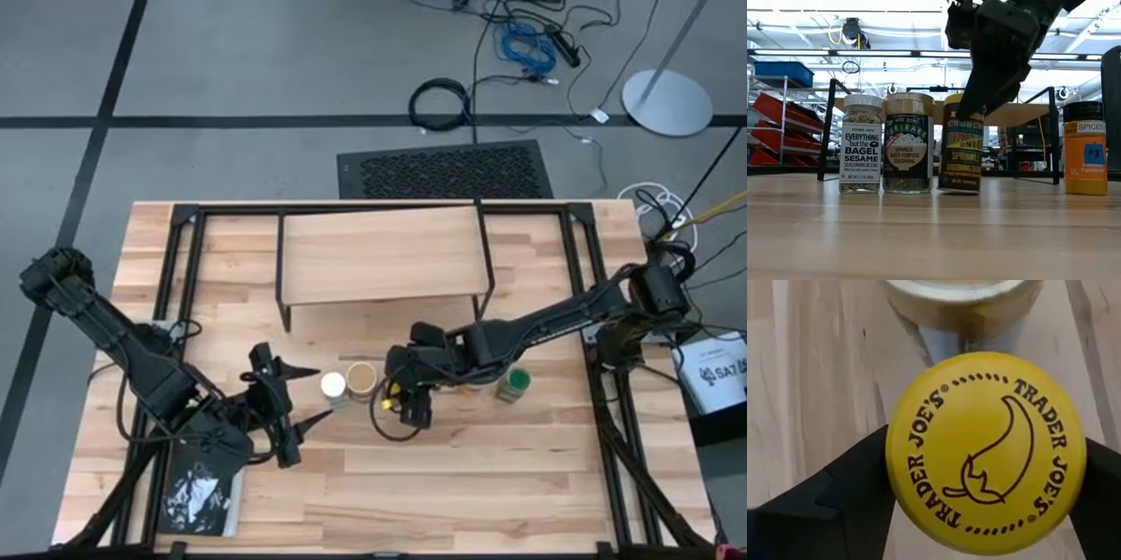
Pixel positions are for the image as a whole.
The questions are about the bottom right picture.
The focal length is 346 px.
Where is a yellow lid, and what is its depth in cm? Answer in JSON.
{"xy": [985, 453], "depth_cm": 7.9}
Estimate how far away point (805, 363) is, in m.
0.205
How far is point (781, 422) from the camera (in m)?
0.199
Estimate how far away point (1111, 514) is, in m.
0.075
